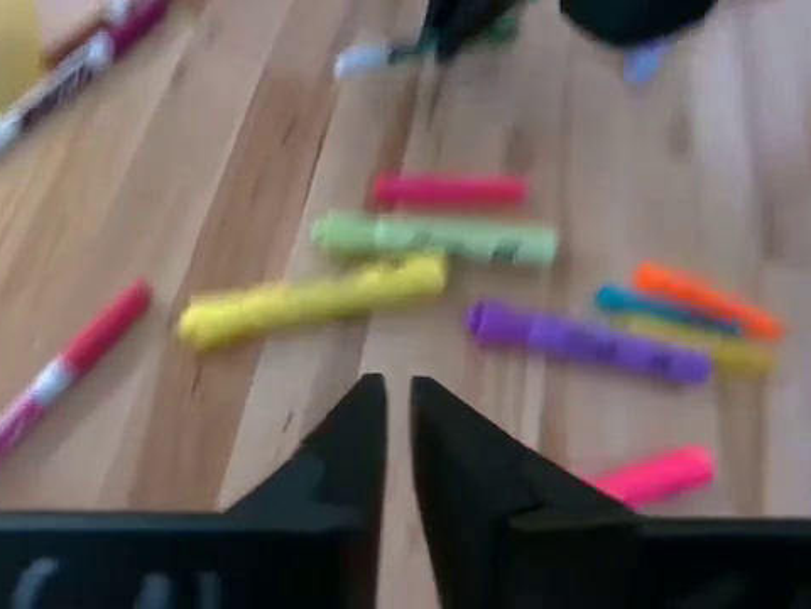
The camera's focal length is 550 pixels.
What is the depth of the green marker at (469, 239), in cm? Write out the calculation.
Actual span ≈ 12.0 cm
Endpoints: (313, 231), (556, 245)
Span in the image = √((556 - 313)² + (245 - 231)²) = 243 px
Depth = focal length × actual span / span in the image = 550 × 12.0 / 243 = 27.2 cm
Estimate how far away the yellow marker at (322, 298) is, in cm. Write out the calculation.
Actual span ≈ 12.0 cm
Endpoints: (177, 327), (444, 274)
Span in the image = √((444 - 177)² + (327 - 274)²) = 272 px
Depth = focal length × actual span / span in the image = 550 × 12.0 / 272 = 24.3 cm
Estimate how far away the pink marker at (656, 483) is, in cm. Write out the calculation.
Actual span ≈ 1.8 cm
Endpoints: (649, 460), (662, 500)
Span in the image = √((662 - 649)² + (500 - 460)²) = 42 px
Depth = focal length × actual span / span in the image = 550 × 1.8 / 42 = 23.6 cm
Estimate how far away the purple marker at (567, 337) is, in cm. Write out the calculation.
Actual span ≈ 12.1 cm
Endpoints: (469, 318), (711, 367)
Span in the image = √((711 - 469)² + (367 - 318)²) = 247 px
Depth = focal length × actual span / span in the image = 550 × 12.1 / 247 = 26.9 cm
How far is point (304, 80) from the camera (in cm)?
30.4
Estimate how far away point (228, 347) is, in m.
0.238
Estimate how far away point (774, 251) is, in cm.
32.0
